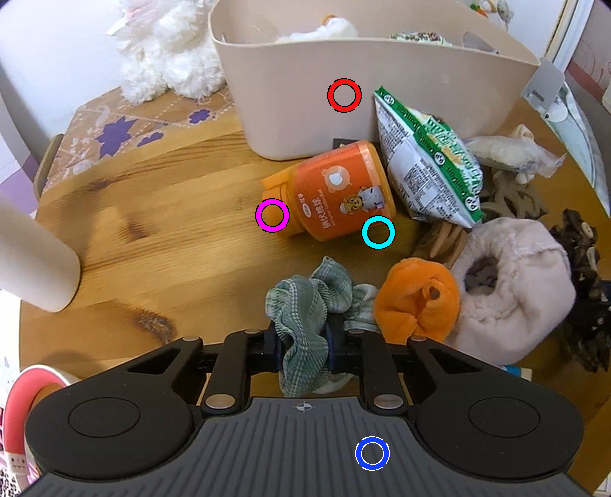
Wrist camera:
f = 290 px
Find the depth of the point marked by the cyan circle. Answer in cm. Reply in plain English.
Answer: I'd say 20.2 cm.
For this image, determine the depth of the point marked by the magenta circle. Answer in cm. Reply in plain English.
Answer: 17.9 cm or so.
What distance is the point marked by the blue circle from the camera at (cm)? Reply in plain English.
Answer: Roughly 4.5 cm from the viewpoint.
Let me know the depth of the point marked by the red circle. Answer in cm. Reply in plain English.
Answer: I'd say 16.1 cm.
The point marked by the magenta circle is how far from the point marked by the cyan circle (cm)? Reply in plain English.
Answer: 7.8 cm
